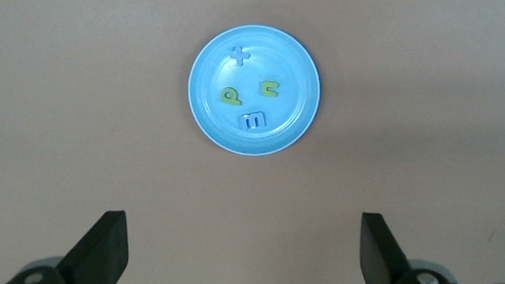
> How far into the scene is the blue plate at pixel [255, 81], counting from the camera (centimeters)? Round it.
62 centimeters.
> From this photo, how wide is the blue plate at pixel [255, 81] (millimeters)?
198 millimeters.
